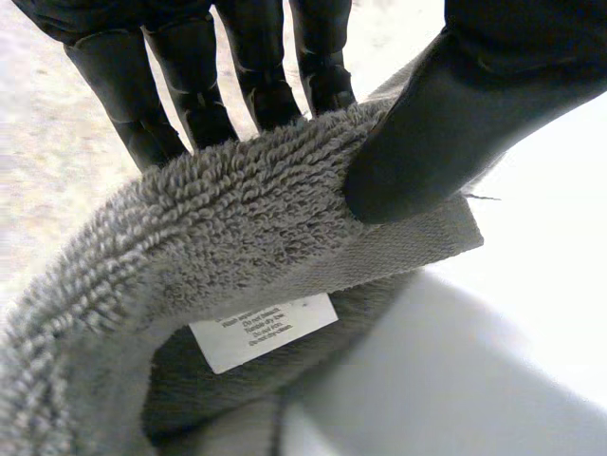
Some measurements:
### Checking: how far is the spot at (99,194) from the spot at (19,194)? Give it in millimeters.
109 mm

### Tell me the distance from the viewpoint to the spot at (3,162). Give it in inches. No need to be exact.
22 in

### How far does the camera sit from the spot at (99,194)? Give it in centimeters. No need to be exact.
61 cm

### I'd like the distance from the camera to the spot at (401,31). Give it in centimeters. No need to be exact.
81 cm

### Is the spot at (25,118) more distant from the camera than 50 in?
no

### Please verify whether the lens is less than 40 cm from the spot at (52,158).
no

